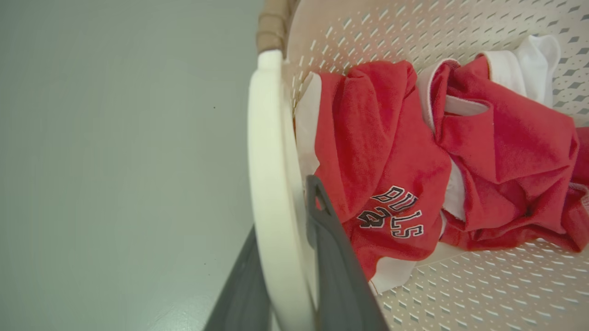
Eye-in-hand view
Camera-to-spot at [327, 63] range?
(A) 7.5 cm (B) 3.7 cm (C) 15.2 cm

C

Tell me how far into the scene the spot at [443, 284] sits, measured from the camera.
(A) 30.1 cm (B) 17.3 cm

B

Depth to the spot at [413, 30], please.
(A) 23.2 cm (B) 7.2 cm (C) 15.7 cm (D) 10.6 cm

C

